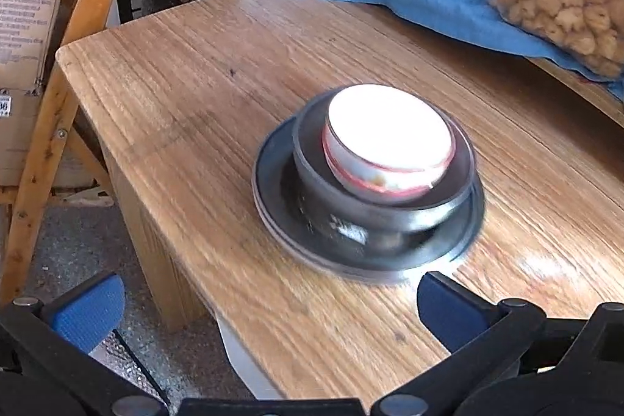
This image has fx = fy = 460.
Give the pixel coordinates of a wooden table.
(173, 87)
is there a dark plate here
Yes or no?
Yes
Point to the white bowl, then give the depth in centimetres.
(387, 144), 27 cm
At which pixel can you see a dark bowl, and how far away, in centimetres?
(377, 221), 26 cm
